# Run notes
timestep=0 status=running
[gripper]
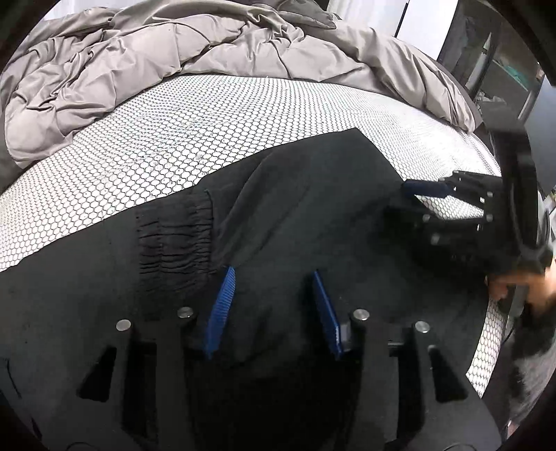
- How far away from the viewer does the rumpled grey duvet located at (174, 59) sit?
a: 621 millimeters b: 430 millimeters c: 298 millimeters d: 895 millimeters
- c
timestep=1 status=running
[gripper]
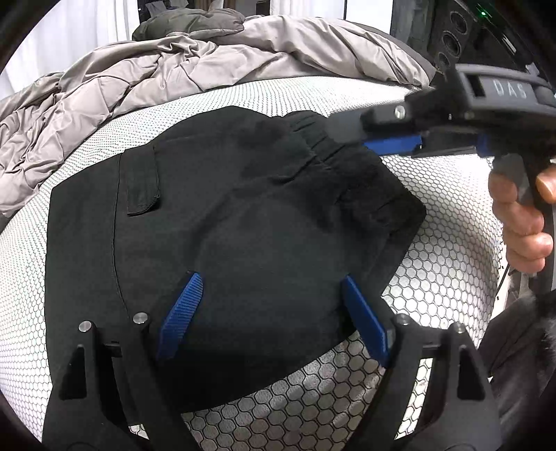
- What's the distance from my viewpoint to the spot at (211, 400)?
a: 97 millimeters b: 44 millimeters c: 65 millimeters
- a
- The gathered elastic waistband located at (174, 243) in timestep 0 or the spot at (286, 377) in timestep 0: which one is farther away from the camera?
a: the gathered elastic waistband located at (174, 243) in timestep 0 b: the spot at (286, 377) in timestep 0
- a
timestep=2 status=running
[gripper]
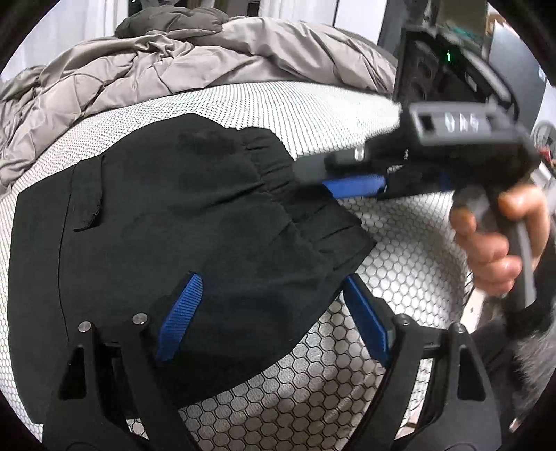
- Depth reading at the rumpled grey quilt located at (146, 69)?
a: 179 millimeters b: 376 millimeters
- b
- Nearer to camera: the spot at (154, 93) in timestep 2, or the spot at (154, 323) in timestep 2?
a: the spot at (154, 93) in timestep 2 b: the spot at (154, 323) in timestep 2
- b
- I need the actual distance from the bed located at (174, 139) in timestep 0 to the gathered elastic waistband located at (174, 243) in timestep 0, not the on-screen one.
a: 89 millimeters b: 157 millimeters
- b
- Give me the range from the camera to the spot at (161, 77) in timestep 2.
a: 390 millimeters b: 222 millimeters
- a
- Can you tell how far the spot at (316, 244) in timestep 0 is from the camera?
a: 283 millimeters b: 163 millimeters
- b
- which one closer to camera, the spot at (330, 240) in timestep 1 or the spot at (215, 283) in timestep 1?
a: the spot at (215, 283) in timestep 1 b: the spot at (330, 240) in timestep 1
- a
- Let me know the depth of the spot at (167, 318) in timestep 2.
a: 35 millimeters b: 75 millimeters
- b
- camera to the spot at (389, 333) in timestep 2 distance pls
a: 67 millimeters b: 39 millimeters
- a
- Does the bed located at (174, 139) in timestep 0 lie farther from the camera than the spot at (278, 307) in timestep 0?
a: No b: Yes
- b
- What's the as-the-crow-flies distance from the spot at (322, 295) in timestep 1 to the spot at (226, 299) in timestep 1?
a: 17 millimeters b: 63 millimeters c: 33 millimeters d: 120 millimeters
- b
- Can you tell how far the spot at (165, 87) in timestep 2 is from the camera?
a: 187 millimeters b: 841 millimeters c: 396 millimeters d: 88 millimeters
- c
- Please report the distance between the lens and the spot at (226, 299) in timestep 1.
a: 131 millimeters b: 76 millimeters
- a
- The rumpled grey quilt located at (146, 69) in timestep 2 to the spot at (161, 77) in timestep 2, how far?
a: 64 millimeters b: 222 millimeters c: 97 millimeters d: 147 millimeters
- a
